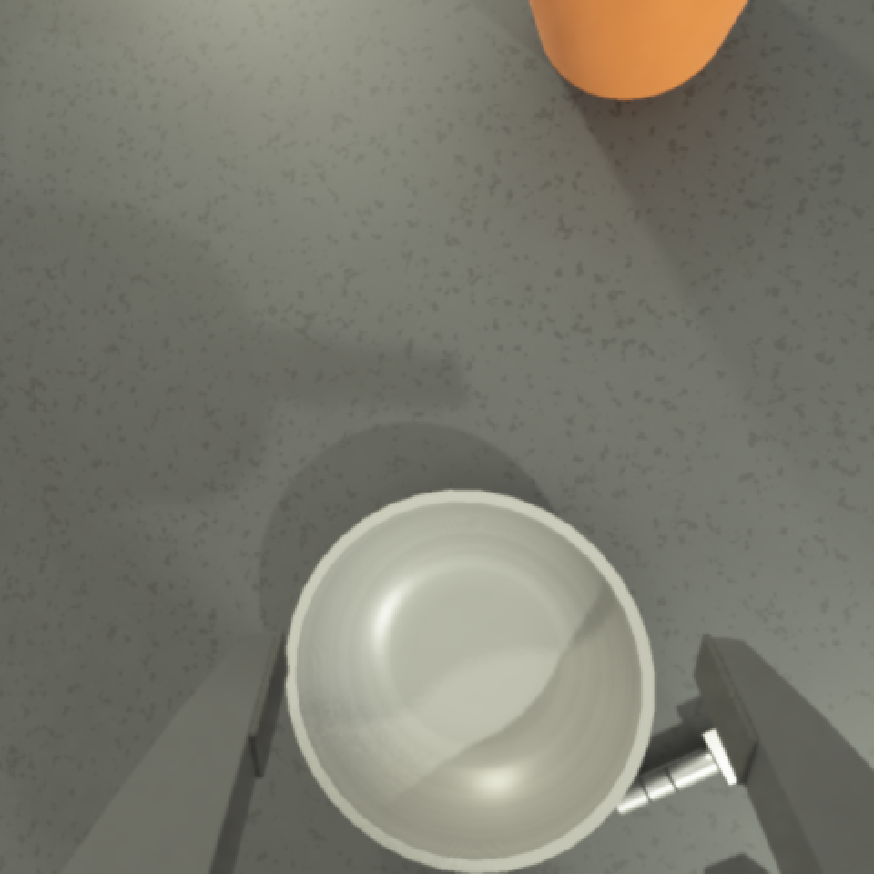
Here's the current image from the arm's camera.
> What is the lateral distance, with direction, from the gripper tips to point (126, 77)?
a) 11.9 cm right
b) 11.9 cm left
b) 11.9 cm left
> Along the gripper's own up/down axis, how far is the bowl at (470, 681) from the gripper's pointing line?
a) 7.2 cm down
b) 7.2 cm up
a) 7.2 cm down
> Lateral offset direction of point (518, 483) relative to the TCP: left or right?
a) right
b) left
a) right
